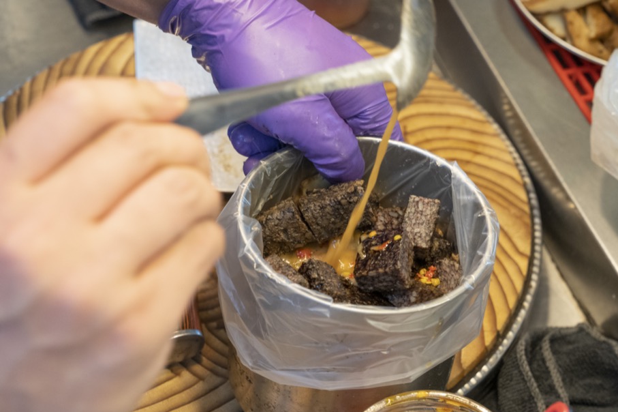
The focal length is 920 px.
Input: For this image, determine the depth of the plastic bag liner seen at <348, 330>.
Output: 19.0 inches
Input: For this image, determine the depth of the ladle handle seen at <277, 94>.
Output: 16.8 inches
Input: For this image, determine the depth of the stainless steel pot seen at <313, 406>.
Output: 20.8 inches
Input: For this image, determine the depth of the dark food cube seen at <330, 209>.
Output: 22.0 inches
